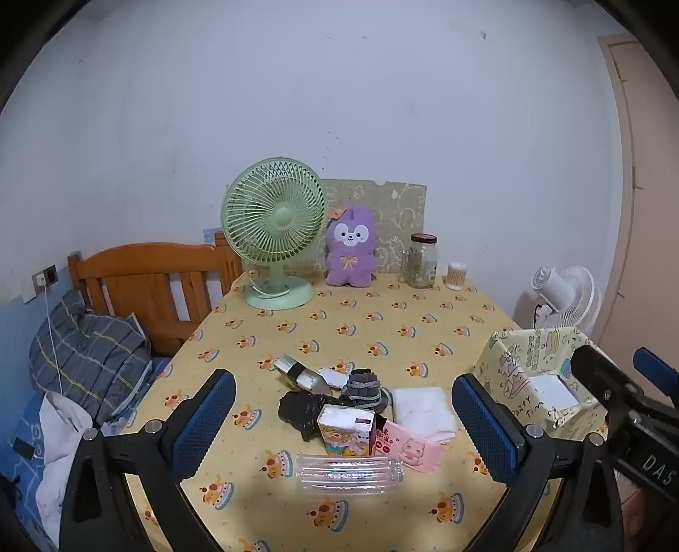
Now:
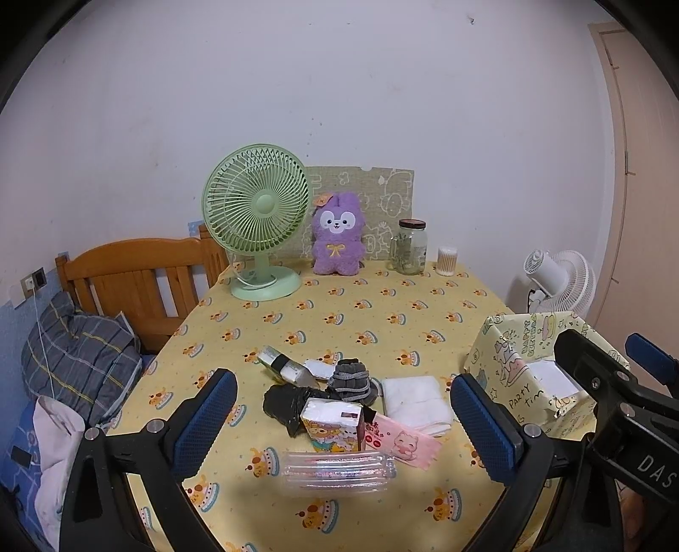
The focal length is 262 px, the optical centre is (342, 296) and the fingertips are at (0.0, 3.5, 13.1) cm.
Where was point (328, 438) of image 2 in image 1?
[341, 442]
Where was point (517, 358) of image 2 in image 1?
[520, 371]
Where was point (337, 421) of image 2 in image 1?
[351, 426]
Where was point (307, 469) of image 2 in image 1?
[320, 471]
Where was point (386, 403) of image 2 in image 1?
[395, 411]
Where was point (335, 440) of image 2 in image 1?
[347, 444]
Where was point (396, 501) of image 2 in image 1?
[402, 503]
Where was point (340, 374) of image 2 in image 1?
[353, 383]
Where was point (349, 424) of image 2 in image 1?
[362, 429]
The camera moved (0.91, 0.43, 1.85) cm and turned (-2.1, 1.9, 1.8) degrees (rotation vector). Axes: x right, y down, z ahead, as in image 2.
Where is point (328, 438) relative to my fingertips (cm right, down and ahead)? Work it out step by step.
In image 1: (341, 442)
Lens distortion: too large to triangulate
Depth by eye ≈ 21.4 cm
Right of the camera ≈ -1.3 cm
Down from the camera ≈ 12.9 cm
From the fingertips = (right, down, depth) − fingertips = (-1.3, 12.9, 21.4) − (0.0, 3.5, 13.1) = (-1.3, 9.4, 8.3) cm
Would closing now pinch that exact spot? no
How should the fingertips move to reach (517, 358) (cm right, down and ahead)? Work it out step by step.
In image 1: (520, 371)
Lens distortion: too large to triangulate
Depth by eye ≈ 22.2 cm
Right of the camera ≈ 18.2 cm
Down from the camera ≈ 6.4 cm
From the fingertips = (right, down, depth) − fingertips = (18.2, 6.4, 22.2) − (0.0, 3.5, 13.1) = (18.2, 2.9, 9.1) cm
Would closing now pinch that exact spot? no
